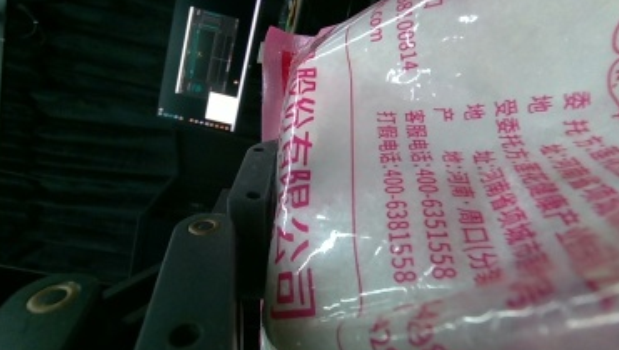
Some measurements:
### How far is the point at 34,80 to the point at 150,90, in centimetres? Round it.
Looks like 55 centimetres.

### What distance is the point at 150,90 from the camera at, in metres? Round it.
Looks like 1.77 metres.

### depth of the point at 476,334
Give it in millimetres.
The camera is 63 millimetres from the point at 476,334.

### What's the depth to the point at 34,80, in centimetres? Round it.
About 173 centimetres from the camera.

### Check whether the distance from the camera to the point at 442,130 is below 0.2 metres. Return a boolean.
True

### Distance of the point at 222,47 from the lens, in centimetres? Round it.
The camera is 148 centimetres from the point at 222,47.

